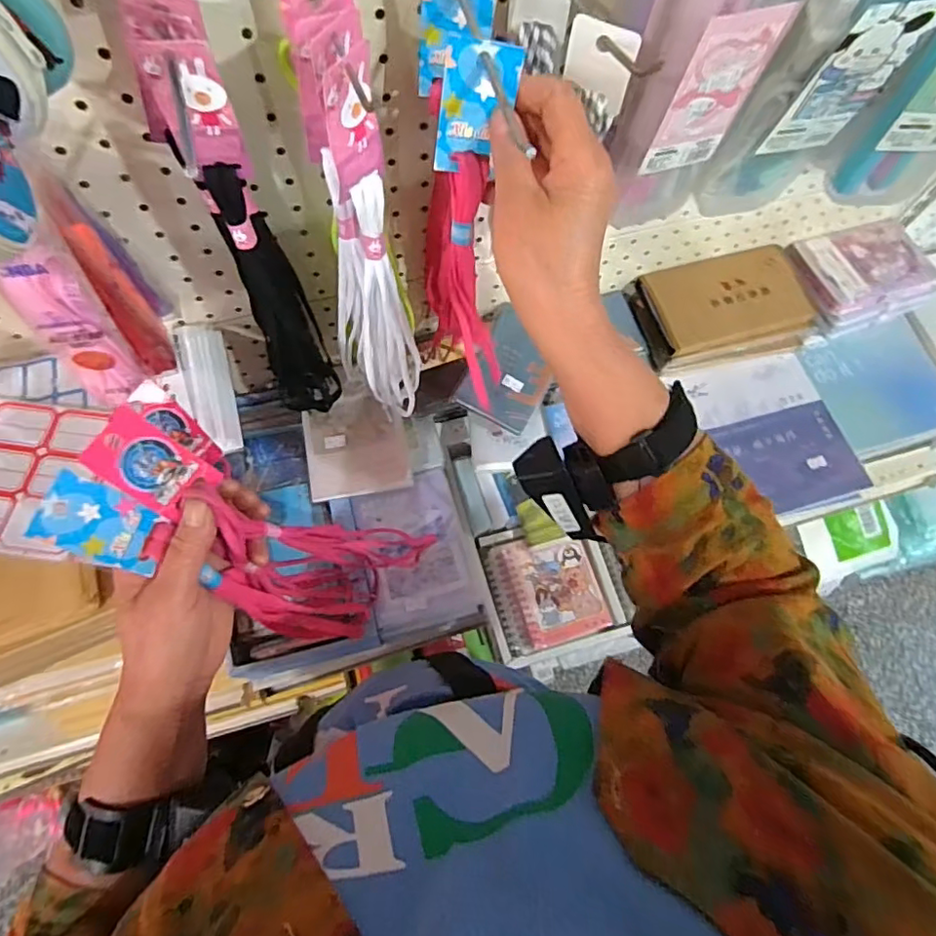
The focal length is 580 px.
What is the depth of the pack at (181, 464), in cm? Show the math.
Opposite edges: (60, 471), (364, 627)
Real span ≈ 25.9 cm
Apparent span = sqrt((364 - 60)^2 + (627 - 471)^2) = 342 px
Distance = focal length * real span / apparent span = 580 * 25.9 / 342 = 43.9 cm
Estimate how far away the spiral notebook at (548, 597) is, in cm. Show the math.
Opposite edges: (517, 538), (552, 648)
Real span ≈ 12.1 cm
Apparent span = sqrt((552 - 517)^2 + (648 - 538)^2) = 115 px
Distance = focal length * real span / apparent span = 580 * 12.1 / 115 = 61.0 cm
